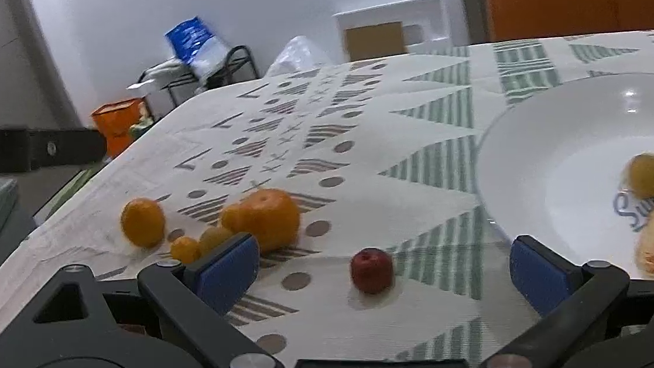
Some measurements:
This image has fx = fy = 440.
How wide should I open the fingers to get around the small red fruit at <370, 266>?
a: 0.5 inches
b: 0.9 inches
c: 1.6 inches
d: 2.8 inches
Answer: b
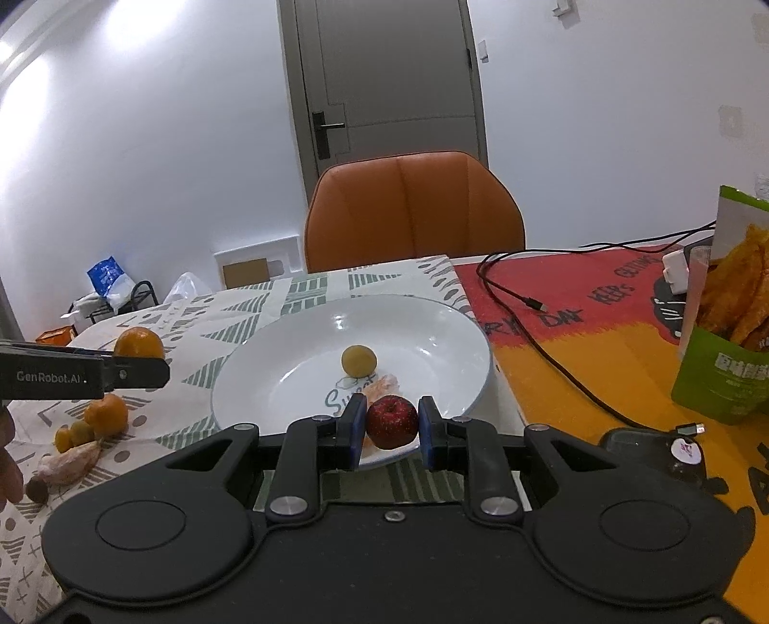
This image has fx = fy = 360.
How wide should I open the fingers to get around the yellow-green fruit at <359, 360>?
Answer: 1.1 inches
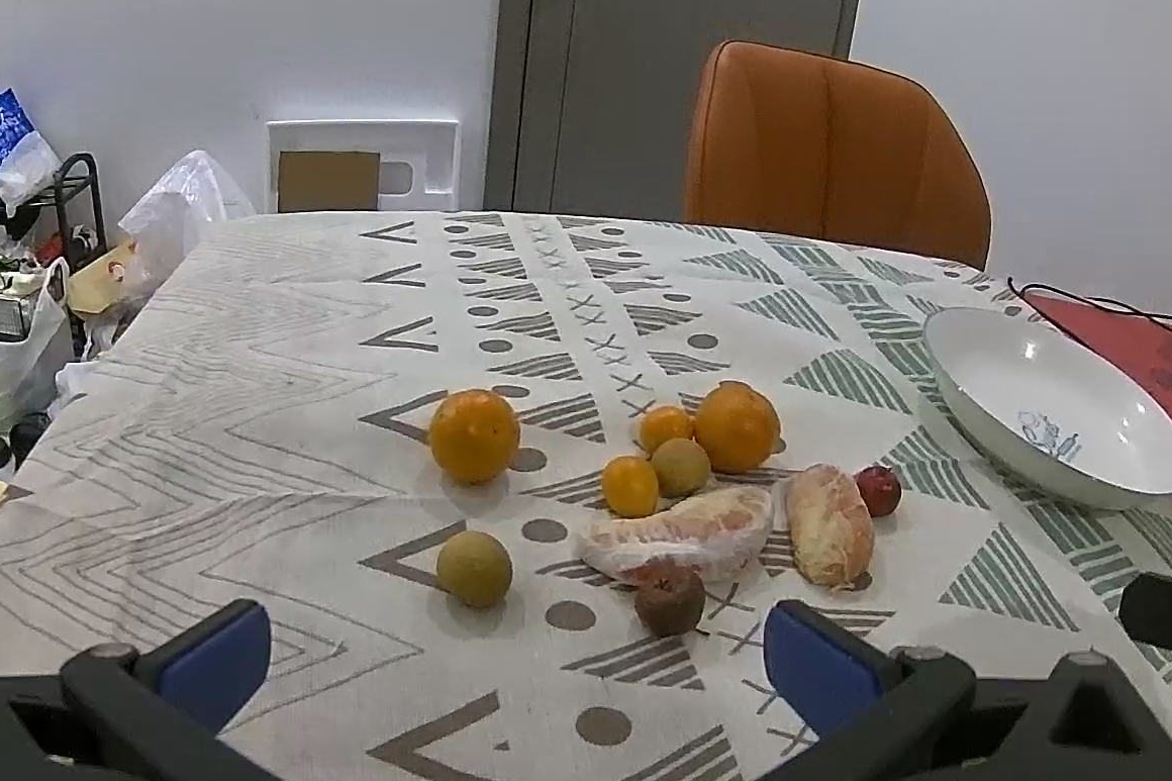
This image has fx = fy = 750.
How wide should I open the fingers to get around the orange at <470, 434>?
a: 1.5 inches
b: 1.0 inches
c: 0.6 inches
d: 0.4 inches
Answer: a
